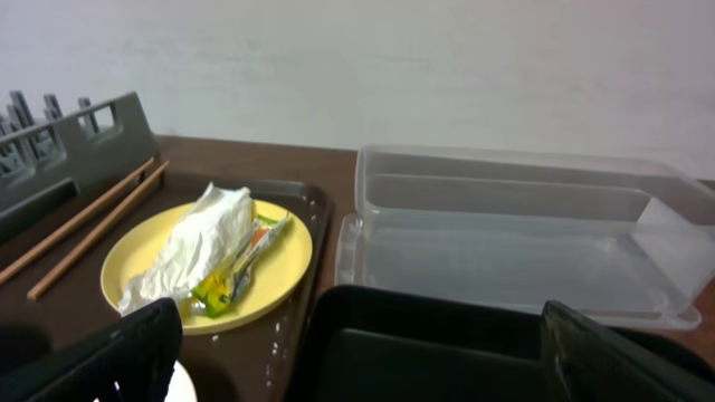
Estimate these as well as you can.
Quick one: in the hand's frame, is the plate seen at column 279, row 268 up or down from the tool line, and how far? 13.3 cm down.
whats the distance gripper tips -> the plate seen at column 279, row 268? 26.4 cm.
